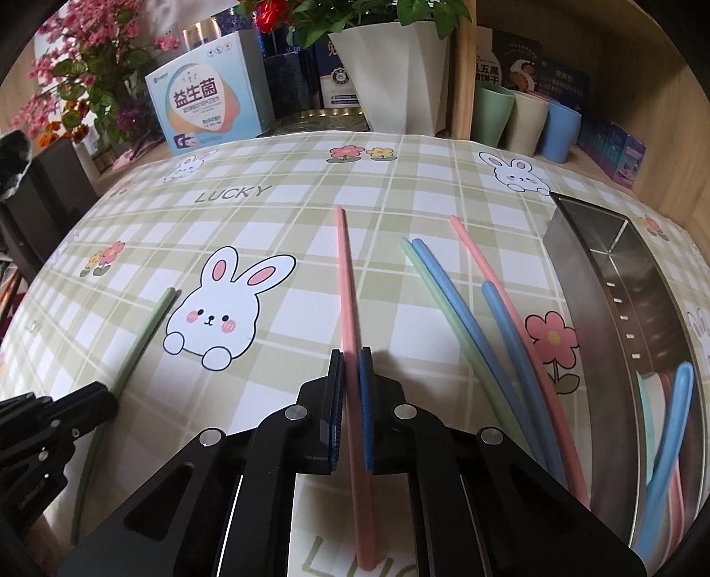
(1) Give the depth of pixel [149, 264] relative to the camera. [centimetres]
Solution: 19.7
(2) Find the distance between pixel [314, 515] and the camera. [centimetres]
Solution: 8.6
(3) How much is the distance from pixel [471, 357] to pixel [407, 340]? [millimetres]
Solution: 34
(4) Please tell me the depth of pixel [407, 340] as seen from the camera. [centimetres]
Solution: 13.6
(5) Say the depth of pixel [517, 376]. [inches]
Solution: 4.6
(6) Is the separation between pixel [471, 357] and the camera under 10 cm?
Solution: No
